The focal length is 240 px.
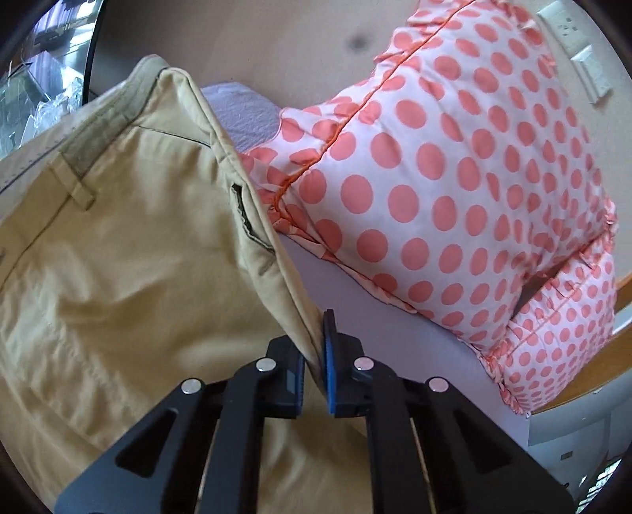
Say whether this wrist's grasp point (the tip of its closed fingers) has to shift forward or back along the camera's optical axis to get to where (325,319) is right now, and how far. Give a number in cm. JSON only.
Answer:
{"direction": "back", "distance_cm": 1.9}

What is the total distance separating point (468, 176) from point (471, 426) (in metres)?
0.194

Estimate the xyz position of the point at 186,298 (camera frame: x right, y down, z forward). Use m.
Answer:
(-0.071, 0.022, 0.119)

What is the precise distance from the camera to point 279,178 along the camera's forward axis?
20.2 centimetres

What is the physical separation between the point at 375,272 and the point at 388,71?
0.205 metres

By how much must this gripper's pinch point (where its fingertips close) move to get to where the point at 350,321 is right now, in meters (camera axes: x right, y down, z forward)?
(0.029, 0.017, 0.064)

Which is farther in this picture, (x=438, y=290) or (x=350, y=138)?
(x=438, y=290)

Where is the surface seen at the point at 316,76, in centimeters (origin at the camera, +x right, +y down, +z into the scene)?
(0.2, -26.9, 28.5)

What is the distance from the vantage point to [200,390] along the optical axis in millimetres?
63

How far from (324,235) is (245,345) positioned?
113 mm

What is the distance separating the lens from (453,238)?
191 mm

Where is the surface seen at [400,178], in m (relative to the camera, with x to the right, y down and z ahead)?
(0.067, -0.063, 0.176)

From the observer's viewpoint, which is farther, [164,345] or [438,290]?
[438,290]

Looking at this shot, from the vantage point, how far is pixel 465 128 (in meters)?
0.163

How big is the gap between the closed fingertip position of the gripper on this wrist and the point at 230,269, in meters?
0.059

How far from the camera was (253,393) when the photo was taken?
0.064 m

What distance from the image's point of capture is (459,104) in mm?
158

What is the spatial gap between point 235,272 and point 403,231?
13.3 cm

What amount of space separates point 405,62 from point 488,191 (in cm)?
15.3

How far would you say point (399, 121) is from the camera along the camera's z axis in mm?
167

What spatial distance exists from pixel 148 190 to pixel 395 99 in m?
0.204

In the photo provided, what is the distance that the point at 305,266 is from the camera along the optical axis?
0.635 ft

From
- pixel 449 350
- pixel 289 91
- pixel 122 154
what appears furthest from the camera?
pixel 289 91

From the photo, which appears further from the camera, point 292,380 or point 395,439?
point 292,380

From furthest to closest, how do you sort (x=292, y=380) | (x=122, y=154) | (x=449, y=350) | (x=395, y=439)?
1. (x=449, y=350)
2. (x=122, y=154)
3. (x=292, y=380)
4. (x=395, y=439)

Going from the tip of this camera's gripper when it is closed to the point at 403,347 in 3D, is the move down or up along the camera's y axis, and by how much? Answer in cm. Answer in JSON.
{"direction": "down", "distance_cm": 5.2}

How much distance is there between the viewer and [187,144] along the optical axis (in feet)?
0.474
